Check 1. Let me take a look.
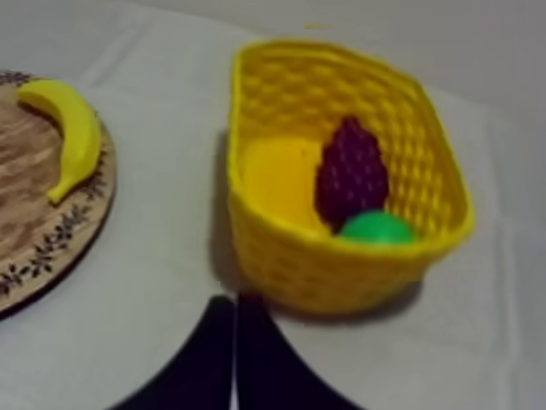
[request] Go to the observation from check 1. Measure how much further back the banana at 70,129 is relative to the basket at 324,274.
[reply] Around 0.078 meters.
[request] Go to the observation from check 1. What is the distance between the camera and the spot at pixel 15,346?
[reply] Around 0.306 meters.
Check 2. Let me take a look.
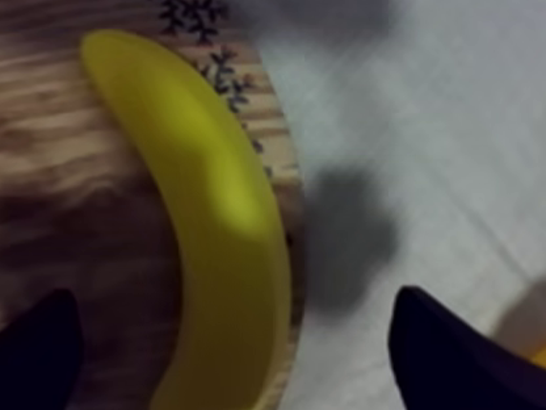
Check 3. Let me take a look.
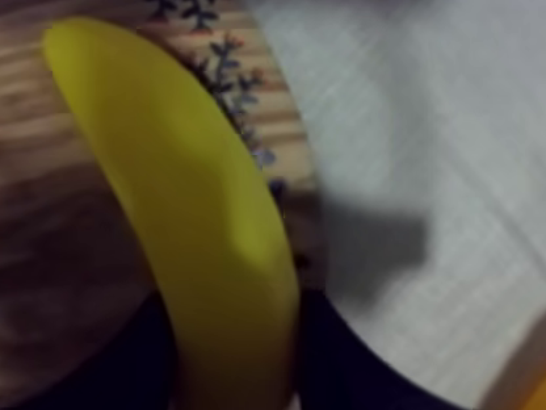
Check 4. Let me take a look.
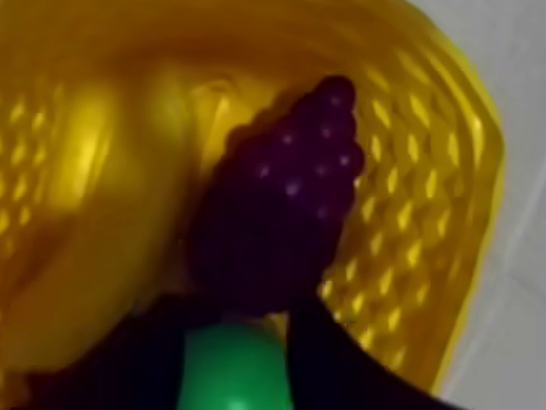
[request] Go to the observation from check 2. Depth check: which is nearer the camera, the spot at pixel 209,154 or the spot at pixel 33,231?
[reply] The spot at pixel 209,154.
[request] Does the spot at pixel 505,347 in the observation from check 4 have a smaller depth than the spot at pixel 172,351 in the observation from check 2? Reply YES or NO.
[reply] NO.
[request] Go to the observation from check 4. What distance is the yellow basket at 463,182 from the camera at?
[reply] Around 0.188 meters.
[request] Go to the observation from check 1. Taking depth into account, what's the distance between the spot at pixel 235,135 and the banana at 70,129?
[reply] Around 0.160 meters.
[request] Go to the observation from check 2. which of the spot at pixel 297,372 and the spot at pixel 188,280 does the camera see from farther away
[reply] The spot at pixel 297,372.
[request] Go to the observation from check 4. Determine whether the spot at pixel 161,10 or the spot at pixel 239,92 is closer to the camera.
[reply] The spot at pixel 161,10.
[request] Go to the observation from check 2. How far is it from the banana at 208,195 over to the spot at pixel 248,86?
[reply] Around 0.048 meters.
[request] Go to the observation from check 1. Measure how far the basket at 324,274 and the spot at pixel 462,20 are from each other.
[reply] Around 0.426 meters.
